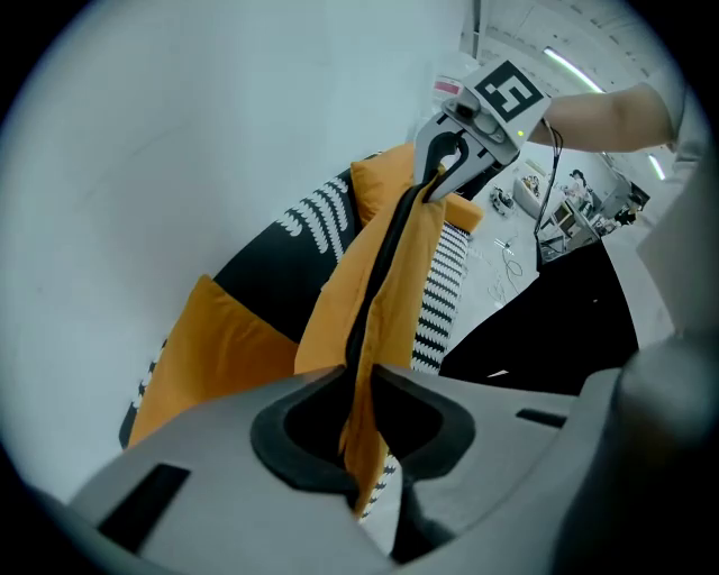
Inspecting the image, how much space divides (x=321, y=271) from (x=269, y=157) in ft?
1.166

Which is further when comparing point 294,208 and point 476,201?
point 476,201

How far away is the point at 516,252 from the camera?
1.384 meters

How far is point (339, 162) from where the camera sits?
537 millimetres

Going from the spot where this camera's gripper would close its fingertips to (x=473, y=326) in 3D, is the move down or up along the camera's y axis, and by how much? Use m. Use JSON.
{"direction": "down", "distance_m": 0.219}

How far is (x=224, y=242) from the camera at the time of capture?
309 mm

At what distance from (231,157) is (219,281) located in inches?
10.50

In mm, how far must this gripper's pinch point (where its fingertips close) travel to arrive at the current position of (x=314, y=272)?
446

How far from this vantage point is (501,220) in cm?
157.4

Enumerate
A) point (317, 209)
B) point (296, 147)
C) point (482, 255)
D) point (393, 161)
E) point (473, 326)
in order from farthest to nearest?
point (482, 255) > point (473, 326) > point (393, 161) > point (317, 209) > point (296, 147)

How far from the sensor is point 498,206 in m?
1.627

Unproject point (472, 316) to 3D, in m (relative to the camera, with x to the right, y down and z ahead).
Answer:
(0.778, 0.207, 1.039)

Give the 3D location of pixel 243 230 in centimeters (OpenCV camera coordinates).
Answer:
(-27.7, -13.2, 34.3)

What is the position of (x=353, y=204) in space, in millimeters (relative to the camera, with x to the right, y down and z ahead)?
(-26, -305, 595)

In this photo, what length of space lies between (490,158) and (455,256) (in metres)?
0.685

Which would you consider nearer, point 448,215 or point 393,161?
point 393,161

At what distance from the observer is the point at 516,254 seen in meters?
1.370

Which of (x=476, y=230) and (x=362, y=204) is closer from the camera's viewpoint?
(x=362, y=204)

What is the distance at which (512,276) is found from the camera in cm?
123.3

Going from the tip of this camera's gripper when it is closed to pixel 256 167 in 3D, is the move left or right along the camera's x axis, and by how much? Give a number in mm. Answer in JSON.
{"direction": "left", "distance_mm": 241}

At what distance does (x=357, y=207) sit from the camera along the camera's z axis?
0.607 meters

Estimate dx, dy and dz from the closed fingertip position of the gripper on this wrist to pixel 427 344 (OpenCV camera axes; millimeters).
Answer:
(236, 158, 463)

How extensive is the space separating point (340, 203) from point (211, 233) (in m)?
0.400

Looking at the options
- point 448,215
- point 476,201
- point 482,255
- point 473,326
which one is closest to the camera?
point 448,215

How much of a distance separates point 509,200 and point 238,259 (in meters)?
2.734

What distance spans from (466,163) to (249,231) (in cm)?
44.8

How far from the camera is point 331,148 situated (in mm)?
471
